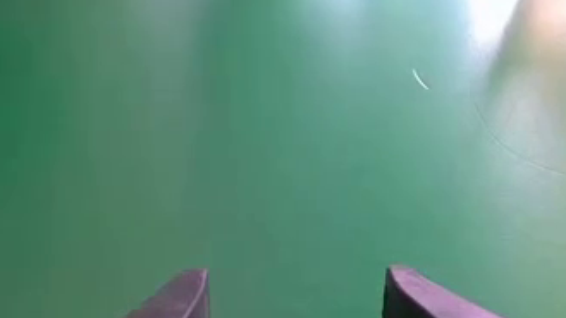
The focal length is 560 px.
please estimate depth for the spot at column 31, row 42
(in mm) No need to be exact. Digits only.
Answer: 252
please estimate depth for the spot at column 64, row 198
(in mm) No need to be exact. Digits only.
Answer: 194
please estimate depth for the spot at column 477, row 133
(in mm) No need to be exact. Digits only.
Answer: 237
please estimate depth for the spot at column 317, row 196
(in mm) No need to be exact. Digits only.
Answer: 205
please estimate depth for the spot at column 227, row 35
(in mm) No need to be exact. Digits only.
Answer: 268
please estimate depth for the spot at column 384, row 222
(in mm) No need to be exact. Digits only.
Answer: 200
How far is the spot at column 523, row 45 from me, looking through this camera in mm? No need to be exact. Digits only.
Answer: 283
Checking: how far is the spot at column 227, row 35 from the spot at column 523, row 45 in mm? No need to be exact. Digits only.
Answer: 144
